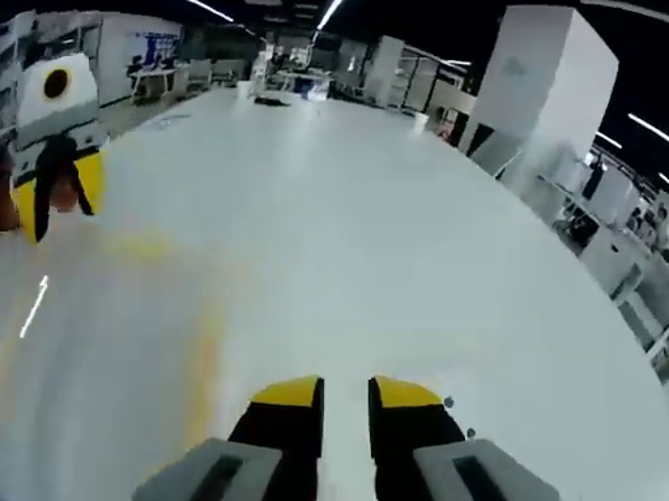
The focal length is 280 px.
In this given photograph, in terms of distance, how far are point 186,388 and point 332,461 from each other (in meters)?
0.111

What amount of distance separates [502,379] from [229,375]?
0.802 ft

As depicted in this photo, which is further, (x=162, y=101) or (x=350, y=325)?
(x=162, y=101)

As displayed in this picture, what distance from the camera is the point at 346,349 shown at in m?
0.215

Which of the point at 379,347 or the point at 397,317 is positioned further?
the point at 397,317

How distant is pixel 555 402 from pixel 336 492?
0.803ft

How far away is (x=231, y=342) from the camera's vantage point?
0.644 ft

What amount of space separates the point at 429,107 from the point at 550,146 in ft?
12.198

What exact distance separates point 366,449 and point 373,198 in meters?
0.371

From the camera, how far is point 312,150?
0.583 meters

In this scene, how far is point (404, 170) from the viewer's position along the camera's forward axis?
616 millimetres

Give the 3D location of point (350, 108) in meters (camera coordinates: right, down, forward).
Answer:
(0.078, -0.727, 1.280)

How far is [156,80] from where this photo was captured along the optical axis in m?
4.090

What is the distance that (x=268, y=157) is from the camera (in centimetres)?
50.6

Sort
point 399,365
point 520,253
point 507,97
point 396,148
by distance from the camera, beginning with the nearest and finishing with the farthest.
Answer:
point 399,365
point 520,253
point 396,148
point 507,97

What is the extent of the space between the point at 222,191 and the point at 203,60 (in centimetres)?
676.4

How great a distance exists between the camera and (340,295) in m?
0.262

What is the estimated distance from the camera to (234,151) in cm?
50.1

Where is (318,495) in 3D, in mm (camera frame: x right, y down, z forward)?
(-12, 149, 119)

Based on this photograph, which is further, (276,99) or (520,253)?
(276,99)

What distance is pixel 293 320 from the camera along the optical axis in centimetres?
22.7

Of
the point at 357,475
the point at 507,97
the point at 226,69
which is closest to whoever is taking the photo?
the point at 357,475

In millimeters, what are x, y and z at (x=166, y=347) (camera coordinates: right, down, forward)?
(-131, 74, 175)
